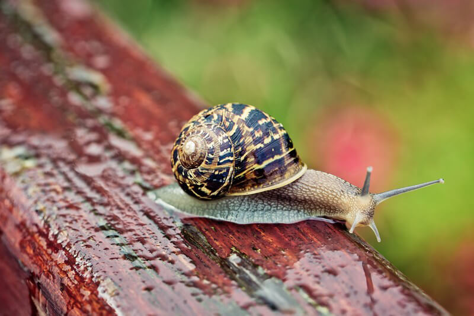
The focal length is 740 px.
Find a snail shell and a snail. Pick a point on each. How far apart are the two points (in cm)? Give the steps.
Snail shell: at (234, 153), depth ≈ 17.6 cm
Snail: at (258, 174), depth ≈ 17.6 cm
Difference in the image plane ≈ 0.8 cm
Depth difference = 17.6 - 17.6 = 0.0 cm
Distance = √(difference in the image plane² + depth difference²) = √(0.8² + 0.0²) = 0.8 cm
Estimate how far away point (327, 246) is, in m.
0.139
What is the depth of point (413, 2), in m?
0.217
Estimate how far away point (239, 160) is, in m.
0.176
